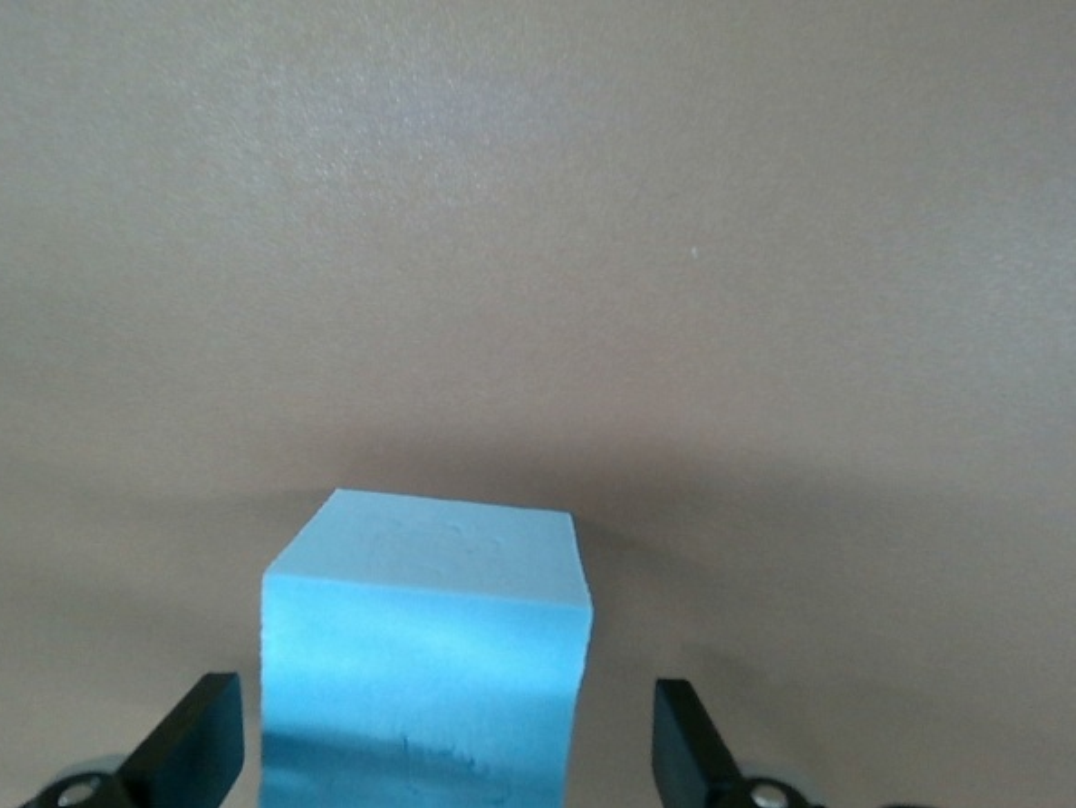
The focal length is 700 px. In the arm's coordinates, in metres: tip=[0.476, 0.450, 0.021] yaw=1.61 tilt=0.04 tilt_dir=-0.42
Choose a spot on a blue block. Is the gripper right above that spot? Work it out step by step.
Blue block: at (426, 620)
Where the gripper would land: (454, 692)
Offset right in the picture ≈ -0.002 m
Offset up in the picture ≈ 0.033 m
Picture right, in the arm's axes = (cos(yaw), sin(yaw)) = (cos(1.61), sin(1.61)) = (-0.039, 0.999)
Picture up, in the arm's axes = (-sin(yaw), cos(yaw)) = (-0.999, -0.039)
Move = offset right × picture right + offset up × picture up = -0.002 × (-0.039, 0.999) + 0.033 × (-0.999, -0.039) = (-0.033, -0.003) m
New position = tip + move = (0.476, 0.450) + (-0.033, -0.003) = (0.443, 0.447) m
Distance to move = √((-0.033)² + (-0.003)²) = 0.033 m
Lined up (within 0.02 m)? 0.033 ≥ 0.02, so no
